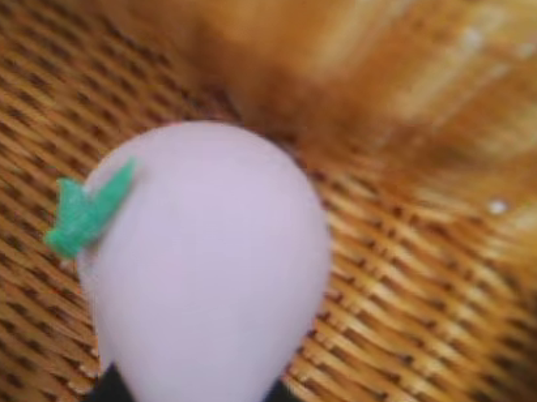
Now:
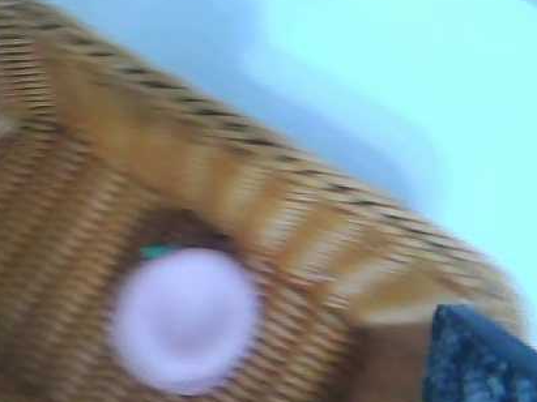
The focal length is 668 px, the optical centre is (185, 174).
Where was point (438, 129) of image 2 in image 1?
out of view
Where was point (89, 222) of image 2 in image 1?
[42, 114]
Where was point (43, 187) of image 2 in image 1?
out of view
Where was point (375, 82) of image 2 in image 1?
out of view
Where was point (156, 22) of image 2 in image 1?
out of view
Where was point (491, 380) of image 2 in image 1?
on the gripper
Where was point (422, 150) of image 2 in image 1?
out of view
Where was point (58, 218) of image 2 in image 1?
out of view
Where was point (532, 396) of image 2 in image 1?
on the gripper
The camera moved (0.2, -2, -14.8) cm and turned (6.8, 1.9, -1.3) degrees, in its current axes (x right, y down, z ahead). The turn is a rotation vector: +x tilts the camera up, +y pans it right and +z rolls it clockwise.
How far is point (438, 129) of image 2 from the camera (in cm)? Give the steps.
Match in image 1: out of view, so can't triangulate
Estimated depth ≈ 33.1 cm
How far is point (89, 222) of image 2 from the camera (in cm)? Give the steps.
Match in image 1: (42, 114)
Lens distortion: small
Corrected for the turn = (42, 114) rotated by (-6.8, -1.9, 1.3) degrees = (20, 190)
Disparity in x = 20 - 89 = -69 px
Pixels from centre = 20 - 185 = -165 px
Depth = (focal length × move right - pixels from centre × move ahead) / disparity = (668 × 0.2 - (-165) × (-14.8)) / (-69) = (133.6 - 2442) / (-69) = -2308.4 / (-69) = 33.5 cm
